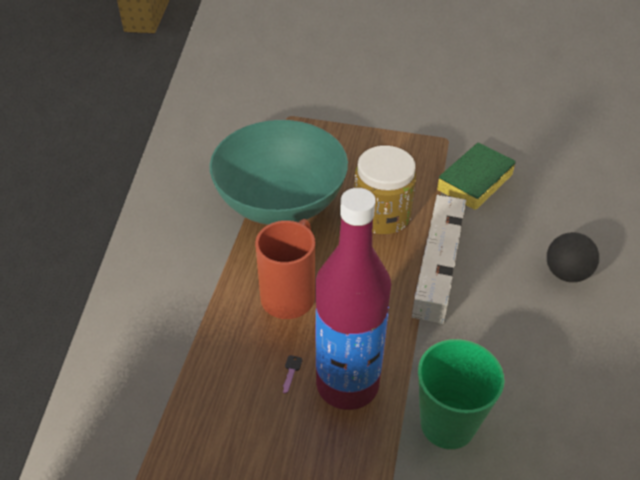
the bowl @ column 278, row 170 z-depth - 1110 mm.
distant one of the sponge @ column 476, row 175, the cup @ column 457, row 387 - The sponge.
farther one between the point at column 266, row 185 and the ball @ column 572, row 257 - The point at column 266, row 185.
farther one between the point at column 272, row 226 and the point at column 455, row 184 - The point at column 455, row 184.
